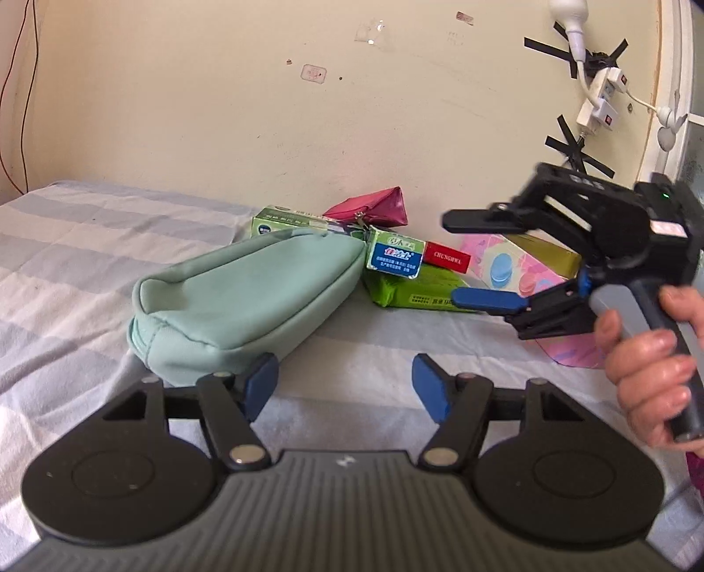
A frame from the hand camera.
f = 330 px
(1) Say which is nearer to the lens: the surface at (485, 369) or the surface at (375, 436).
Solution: the surface at (375, 436)
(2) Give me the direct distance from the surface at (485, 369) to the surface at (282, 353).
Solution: 165 millimetres
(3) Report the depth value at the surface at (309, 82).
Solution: 409 millimetres
